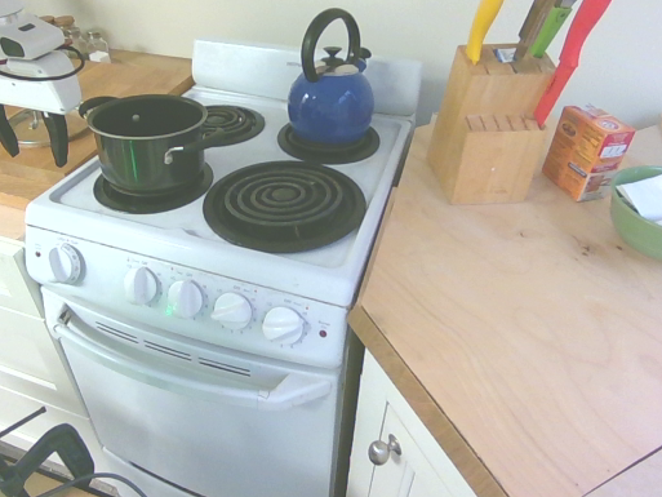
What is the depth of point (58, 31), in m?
0.639
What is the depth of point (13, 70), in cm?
65.0
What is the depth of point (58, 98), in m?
0.644
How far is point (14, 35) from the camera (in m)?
0.604
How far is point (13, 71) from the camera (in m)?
0.651
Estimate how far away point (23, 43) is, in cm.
60.0
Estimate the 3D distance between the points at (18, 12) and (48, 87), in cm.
9.7
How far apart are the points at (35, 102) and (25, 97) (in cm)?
1.6
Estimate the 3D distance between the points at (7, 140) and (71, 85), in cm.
17.0
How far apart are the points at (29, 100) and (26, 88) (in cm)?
1.7
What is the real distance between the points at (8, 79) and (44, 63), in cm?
7.8
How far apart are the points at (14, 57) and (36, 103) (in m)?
0.071
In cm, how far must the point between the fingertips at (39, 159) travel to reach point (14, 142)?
4.5
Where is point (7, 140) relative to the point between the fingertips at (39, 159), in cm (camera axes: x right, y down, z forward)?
-4.1, -2.8, -1.3
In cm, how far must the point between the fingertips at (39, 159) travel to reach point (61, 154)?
5.5
